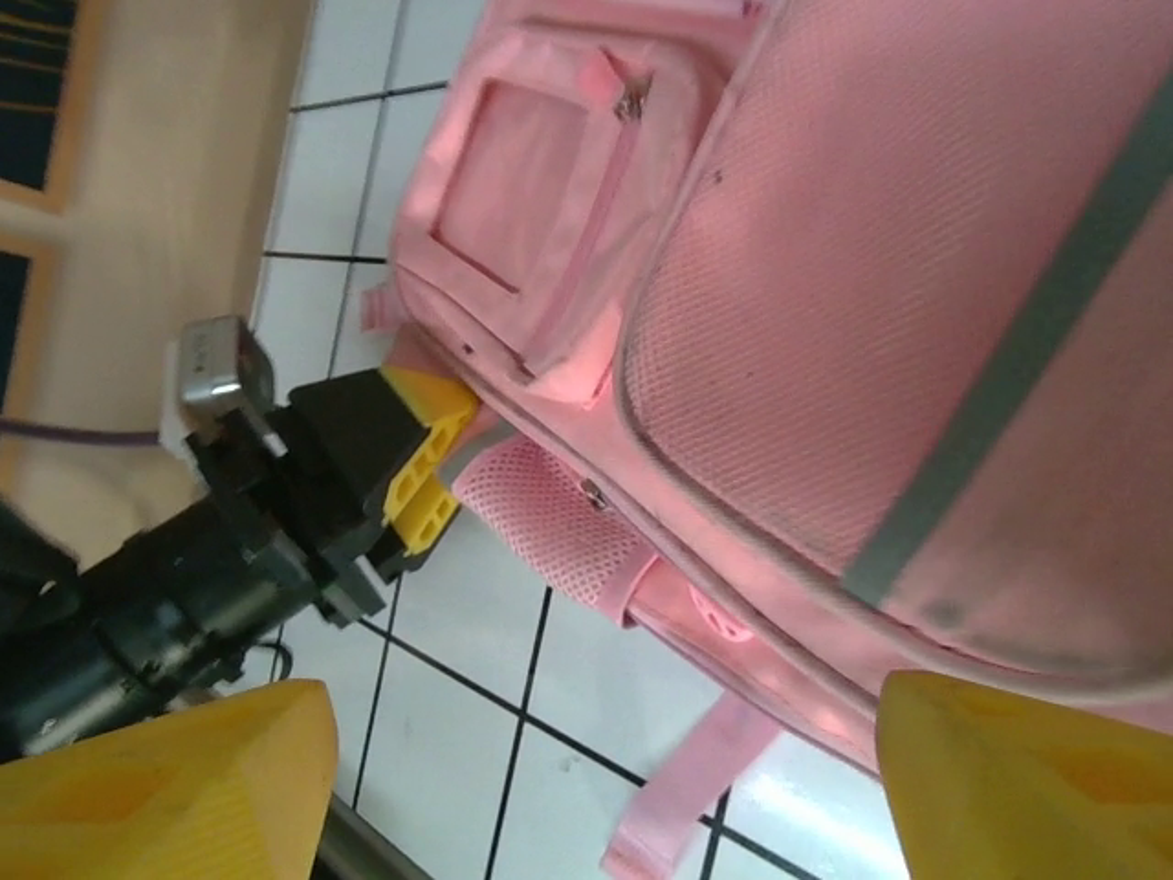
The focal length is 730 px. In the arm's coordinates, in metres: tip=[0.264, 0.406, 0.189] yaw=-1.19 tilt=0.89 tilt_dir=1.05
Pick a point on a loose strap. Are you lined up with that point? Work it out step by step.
Loose strap: at (690, 807)
Where the gripper would land, going straight down: (842, 656)
Offset right in the image ≈ -0.092 m
Offset up in the image ≈ -0.066 m
Image right, in the arm's axes = (cos(yaw), sin(yaw)) = (cos(-1.19), sin(-1.19)) = (0.372, -0.928)
Image up, in the arm's axes = (-sin(yaw), cos(yaw)) = (0.928, 0.372)
Move = offset right × image right + offset up × image up = -0.092 × (0.372, -0.928) + (-0.066) × (0.928, 0.372) = (-0.095, 0.061) m
Goal = tip + move = (0.264, 0.406) + (-0.095, 0.061) = (0.169, 0.467) m
Distance to move = √((-0.095)² + 0.061²) = 0.113 m
Lined up (within 0.02 m)? 0.113 ≥ 0.02, so no
